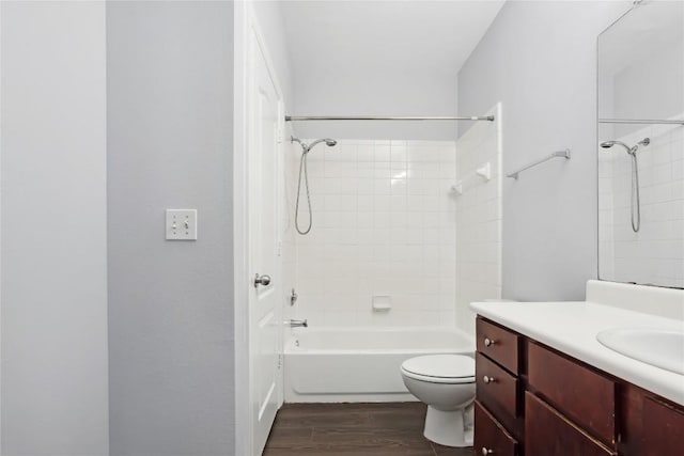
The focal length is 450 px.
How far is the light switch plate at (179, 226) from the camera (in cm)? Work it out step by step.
Opposite edges: (164, 224), (197, 224)
Real size ≈ 11.8 cm
Size in pixels = 197 − 164 = 33 px
Distance from the camera = focal length × real size / size in pixels = 450 × 11.8 / 33 = 160.9 cm
